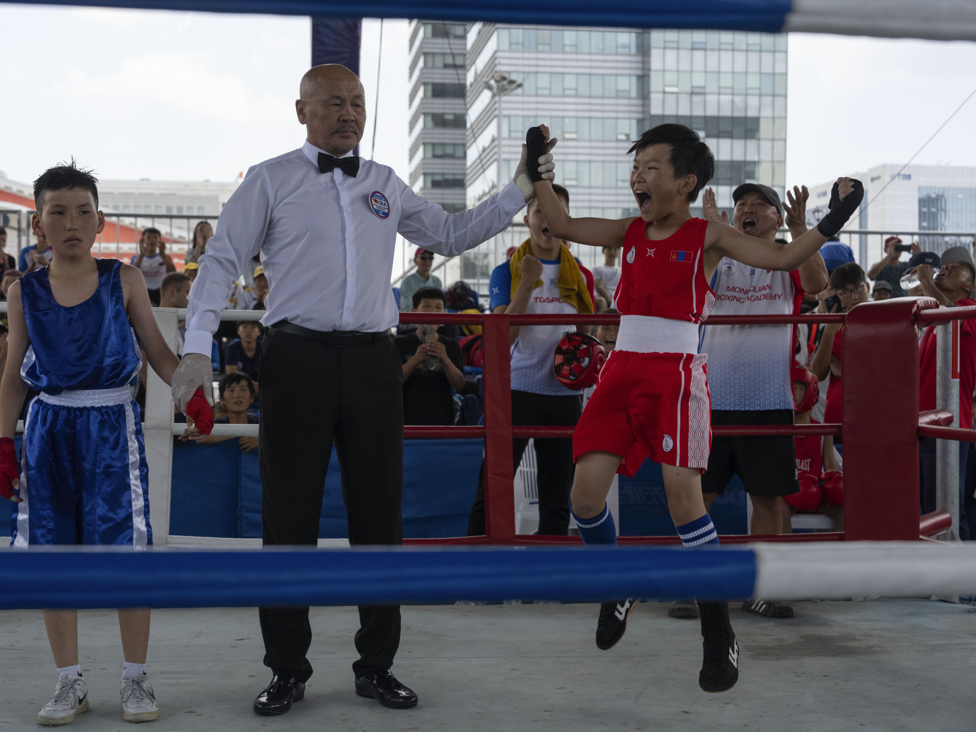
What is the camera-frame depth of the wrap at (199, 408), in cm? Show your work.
Edge pixels: (191, 396), (209, 434)
Real size parallel to the image plane ≈ 10.7 cm
Size in the image = √((209 − 191)² + (434 − 396)²) = 42 px
Focal length ≈ 1370 px
Depth = focal length × real size ÷ size in the image = 1370 × 10.7 ÷ 42 = 349.0 cm
